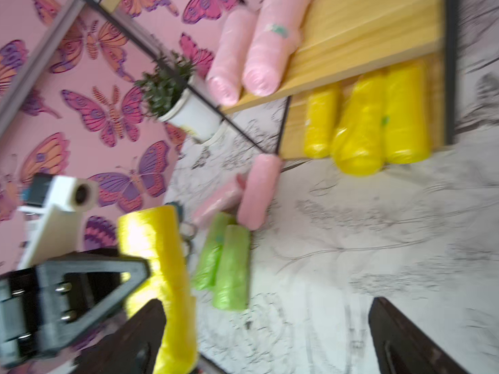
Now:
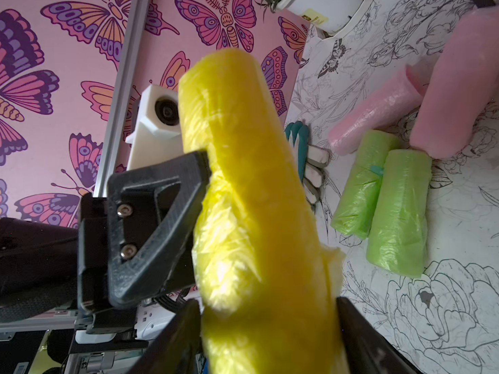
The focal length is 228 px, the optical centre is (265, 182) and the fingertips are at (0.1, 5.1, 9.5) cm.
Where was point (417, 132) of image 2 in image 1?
[240, 215]
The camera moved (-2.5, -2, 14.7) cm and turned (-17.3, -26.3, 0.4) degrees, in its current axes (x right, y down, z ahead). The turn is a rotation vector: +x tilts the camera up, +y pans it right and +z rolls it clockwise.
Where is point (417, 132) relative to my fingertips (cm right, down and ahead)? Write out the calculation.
Match in image 1: (240, 215)
Lens distortion: small
Corrected for the turn = (240, 215) rotated by (17.3, 26.3, -0.4) degrees = (349, 144)
Disparity in x = 349 - 417 = -68 px
Pixels from centre = 349 - 265 = 84 px
Depth = (focal length * move right - pixels from centre * move ahead) / disparity = (228 * (-2.5) - 84 * 14.7) / (-68) = (-570 - 1234.8) / (-68) = -1804.8 / (-68) = 26.5 cm
Right of the camera: about 17.7 cm
Down from the camera: about -5.4 cm
From the fingertips = (right, down, depth) - fingertips = (17.7, -5.4, 26.5) - (0.1, 5.1, 9.5) = (17.6, -10.5, 17.0) cm
Between the fingers? no
